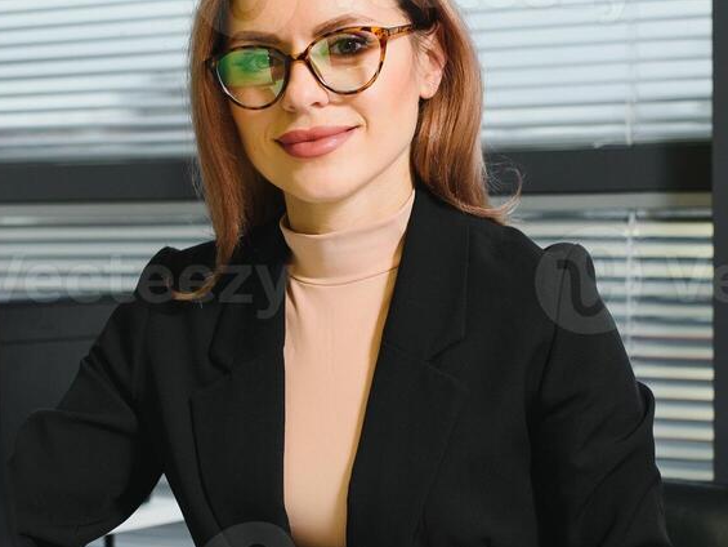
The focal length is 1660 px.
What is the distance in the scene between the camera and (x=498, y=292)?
1.76m

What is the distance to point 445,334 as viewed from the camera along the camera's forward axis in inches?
67.8

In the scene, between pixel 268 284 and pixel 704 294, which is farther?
pixel 704 294

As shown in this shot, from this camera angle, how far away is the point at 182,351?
70.6 inches

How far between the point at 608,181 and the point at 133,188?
90 cm

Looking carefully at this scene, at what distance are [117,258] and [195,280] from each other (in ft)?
4.20

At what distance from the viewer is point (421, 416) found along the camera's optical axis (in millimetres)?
1687

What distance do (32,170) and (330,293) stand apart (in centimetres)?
147

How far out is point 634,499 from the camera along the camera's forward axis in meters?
1.63

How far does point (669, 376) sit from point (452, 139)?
0.88 m

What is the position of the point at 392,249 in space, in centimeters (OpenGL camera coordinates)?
(3, 3, -179)

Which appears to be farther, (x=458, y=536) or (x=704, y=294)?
(x=704, y=294)

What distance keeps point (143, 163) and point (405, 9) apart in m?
1.28

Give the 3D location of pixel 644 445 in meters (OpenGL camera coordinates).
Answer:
(0.29, -0.17, -1.68)

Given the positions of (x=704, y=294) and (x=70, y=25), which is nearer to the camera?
(x=704, y=294)

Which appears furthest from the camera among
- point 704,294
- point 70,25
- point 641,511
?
point 70,25

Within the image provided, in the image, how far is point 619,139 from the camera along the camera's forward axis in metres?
2.63

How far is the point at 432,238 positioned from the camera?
70.4 inches

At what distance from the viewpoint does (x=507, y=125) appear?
2714 millimetres

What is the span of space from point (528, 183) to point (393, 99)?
3.06ft

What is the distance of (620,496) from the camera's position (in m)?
1.63

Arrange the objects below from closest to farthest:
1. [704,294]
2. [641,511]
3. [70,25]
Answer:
[641,511] → [704,294] → [70,25]

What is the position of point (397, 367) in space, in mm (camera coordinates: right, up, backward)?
(34, -96, -1706)
